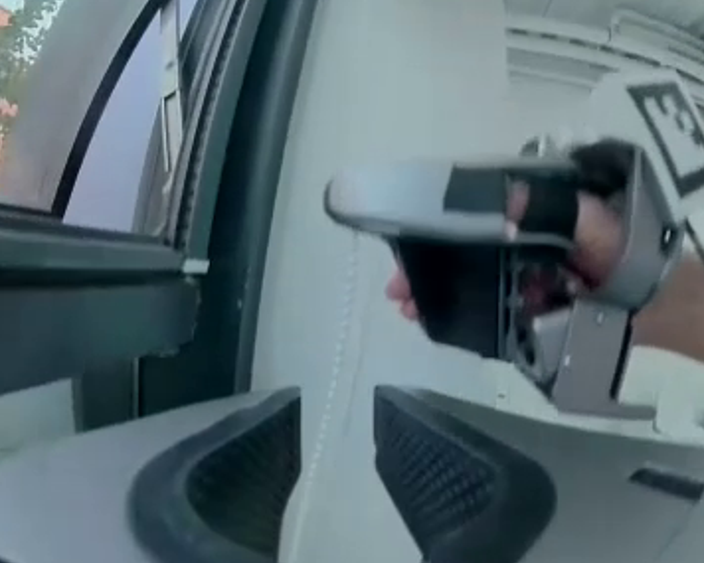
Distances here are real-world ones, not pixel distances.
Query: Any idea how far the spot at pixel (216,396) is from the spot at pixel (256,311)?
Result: About 3.9 inches.
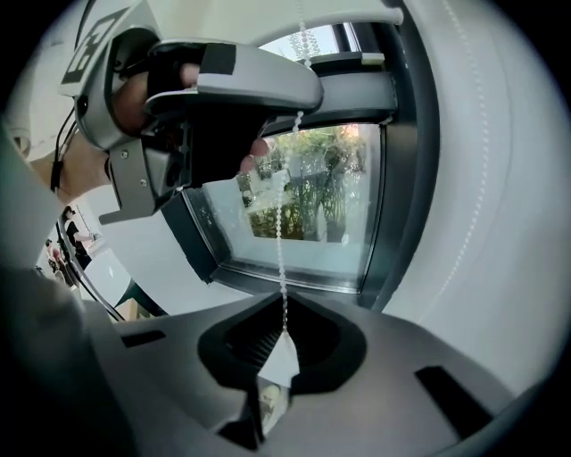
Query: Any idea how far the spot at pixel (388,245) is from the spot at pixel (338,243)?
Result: About 8.6 inches.
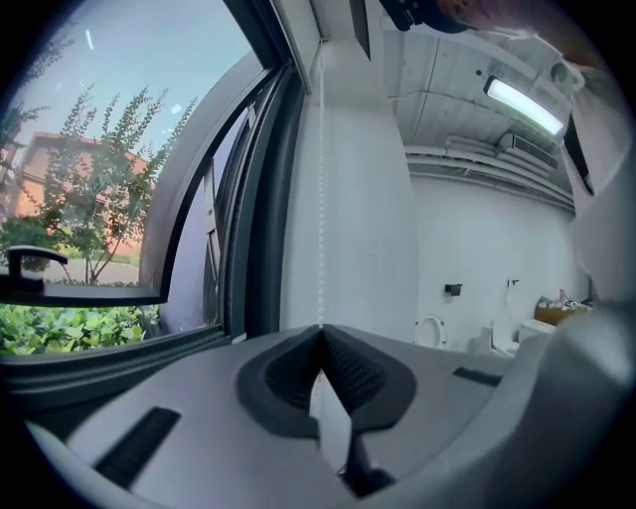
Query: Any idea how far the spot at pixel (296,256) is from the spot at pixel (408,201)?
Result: About 8.6 inches.
